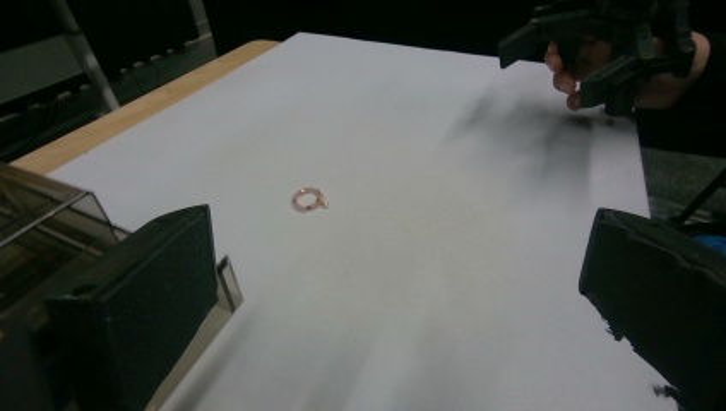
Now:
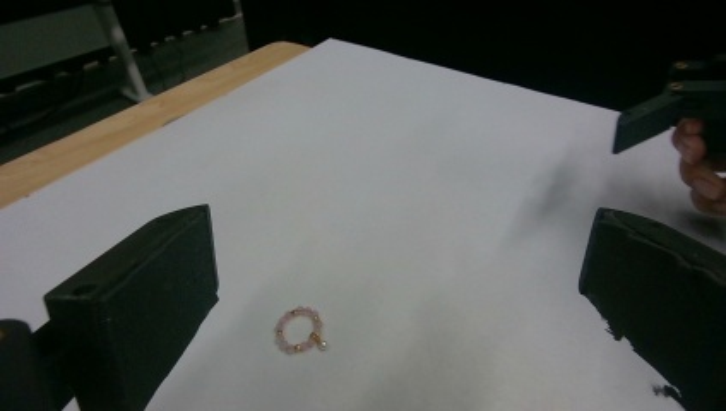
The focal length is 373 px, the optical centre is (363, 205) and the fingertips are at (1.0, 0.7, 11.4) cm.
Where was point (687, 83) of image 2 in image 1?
[541, 17]
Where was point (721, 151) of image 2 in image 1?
[571, 62]
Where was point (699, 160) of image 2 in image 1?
[560, 70]
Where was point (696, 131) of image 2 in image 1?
[554, 50]
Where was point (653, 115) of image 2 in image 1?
[519, 39]
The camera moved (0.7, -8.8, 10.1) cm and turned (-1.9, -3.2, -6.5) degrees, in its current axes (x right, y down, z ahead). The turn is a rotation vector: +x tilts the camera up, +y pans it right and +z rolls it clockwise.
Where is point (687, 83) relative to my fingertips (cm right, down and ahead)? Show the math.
Same point in image 1: (541, 17)
Lens distortion: small
Corrected for the turn = (541, 17) rotated by (1.9, 3.2, 6.5) degrees = (593, 19)
Disparity in x = 593 - 687 = -94 px
Pixels from centre = 593 - 363 = 230 px
Depth = (focal length * move right - pixels from centre * move ahead) / disparity = (373 * 0.7 - 230 * 10.1) / (-94) = (261.1 - 2323) / (-94) = -2061.9 / (-94) = 21.9 cm
Right of the camera ~ 19.3 cm
Down from the camera ~ -7.3 cm
Offset = (right, down, depth) - fingertips = (19.3, -7.3, 21.9) - (1.0, 0.7, 11.4) = (18.3, -8.0, 10.5) cm
Between the fingers? no
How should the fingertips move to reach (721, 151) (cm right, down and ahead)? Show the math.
Same point in image 1: (571, 62)
Lens distortion: small
Corrected for the turn = (571, 62) rotated by (1.9, 3.2, 6.5) degrees = (619, 69)
Disparity in x = 619 - 721 = -102 px
Pixels from centre = 619 - 363 = 256 px
Depth = (focal length * move right - pixels from centre * move ahead) / disparity = (373 * 0.7 - 256 * 10.1) / (-102) = (261.1 - 2585.6) / (-102) = -2324.5 / (-102) = 22.8 cm
Right of the camera ~ 22.1 cm
Down from the camera ~ -3.4 cm
Offset = (right, down, depth) - fingertips = (22.1, -3.4, 22.8) - (1.0, 0.7, 11.4) = (21.1, -4.1, 11.4) cm
Between the fingers? no
